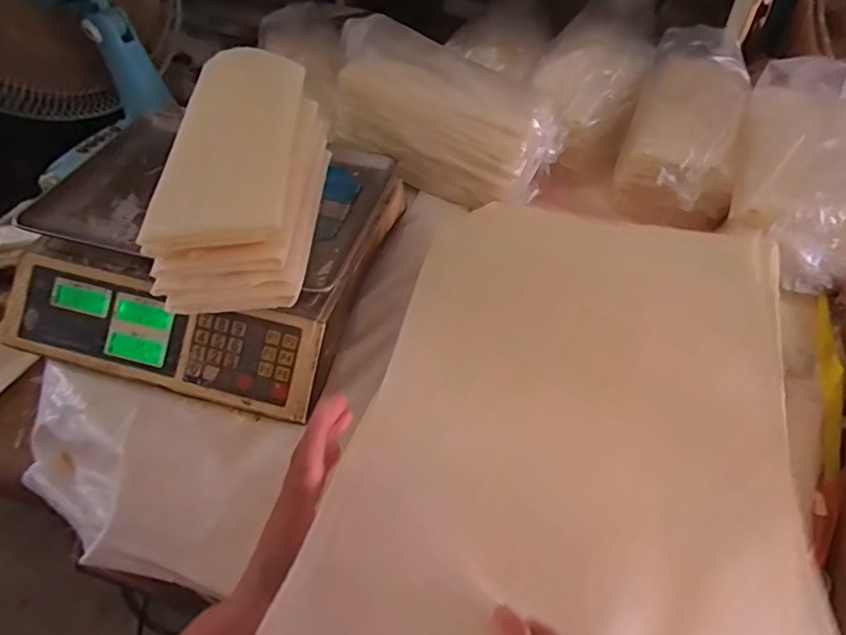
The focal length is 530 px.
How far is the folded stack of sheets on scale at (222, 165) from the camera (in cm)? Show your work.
Edges: (262, 49), (209, 313)
Actual size: about 26.2 cm
Size in pixels = sqrt((262 - 209)^2 + (313 - 49)^2) = 269 px
Distance = focal length * actual size / size in pixels = 530 * 26.2 / 269 = 51.6 cm
